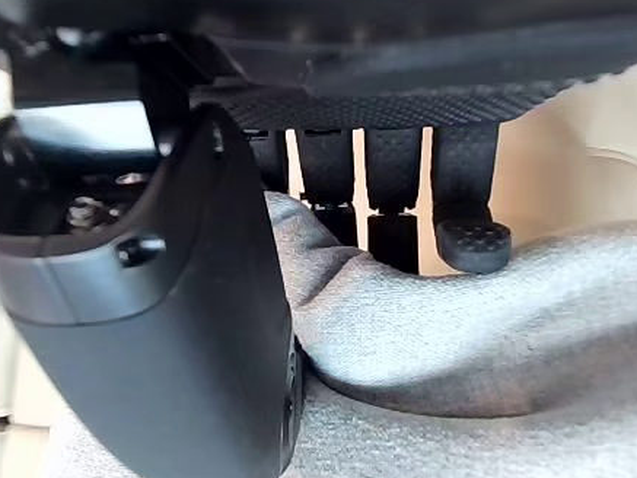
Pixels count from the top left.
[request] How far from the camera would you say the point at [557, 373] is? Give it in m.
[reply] 0.097 metres.
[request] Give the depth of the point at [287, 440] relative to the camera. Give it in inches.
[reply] It's 3.5 inches away.
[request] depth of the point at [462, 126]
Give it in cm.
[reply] I'd estimate 9.8 centimetres.
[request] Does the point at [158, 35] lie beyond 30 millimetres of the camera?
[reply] Yes
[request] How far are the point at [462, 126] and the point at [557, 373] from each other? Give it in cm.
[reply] About 6.0 centimetres, straight-line.
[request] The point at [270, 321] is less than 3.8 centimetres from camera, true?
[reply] No
